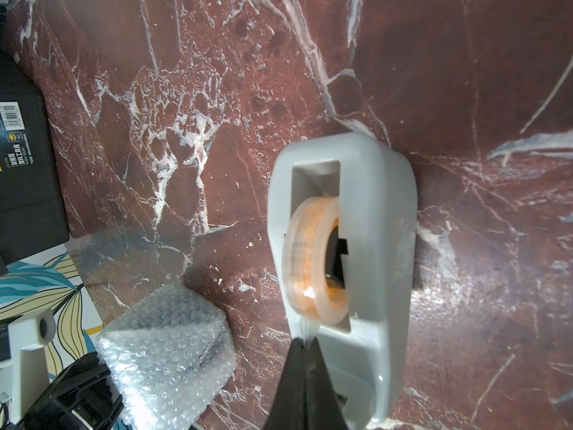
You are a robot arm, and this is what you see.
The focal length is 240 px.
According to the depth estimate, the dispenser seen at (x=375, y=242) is 8.6 centimetres from the camera.
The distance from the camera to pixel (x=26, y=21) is 33.9 centimetres.
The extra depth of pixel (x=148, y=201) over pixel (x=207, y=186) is 7.9 centimetres.
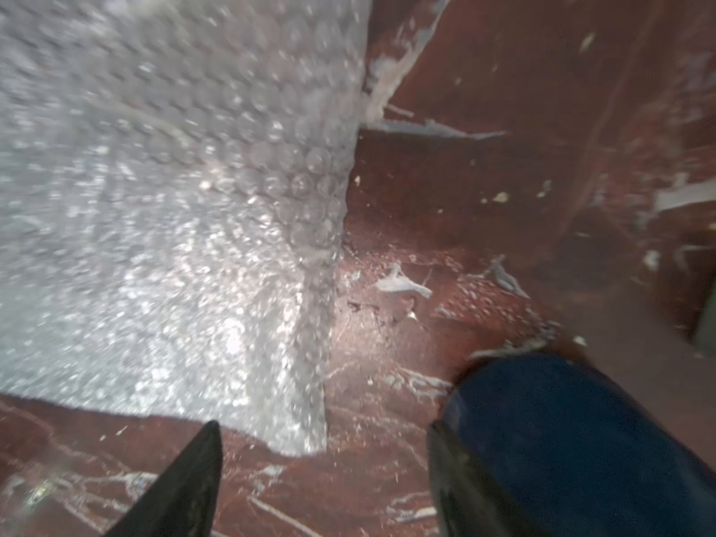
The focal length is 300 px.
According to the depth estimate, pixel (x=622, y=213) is 13.0 centimetres from the camera.
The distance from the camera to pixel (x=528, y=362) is 14.8 centimetres.
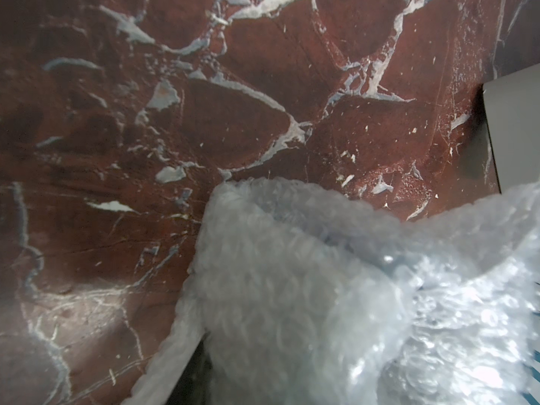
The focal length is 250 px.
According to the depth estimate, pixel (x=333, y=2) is 14.3 centimetres from the camera.
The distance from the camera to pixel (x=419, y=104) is 20.6 centimetres.
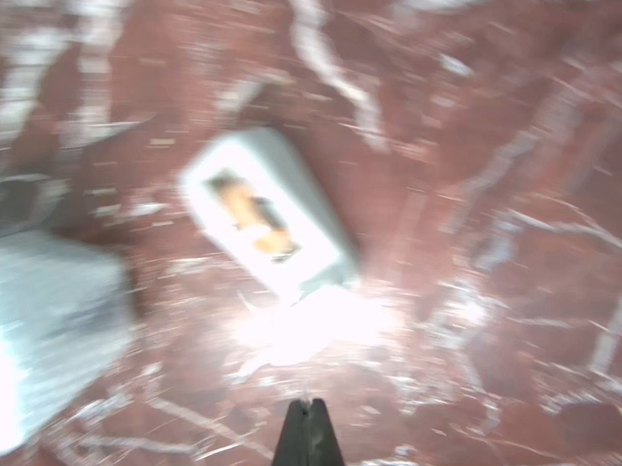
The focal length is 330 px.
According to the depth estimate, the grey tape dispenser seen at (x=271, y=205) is 18.6 centimetres from the camera.
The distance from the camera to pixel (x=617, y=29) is 17.0 centimetres.
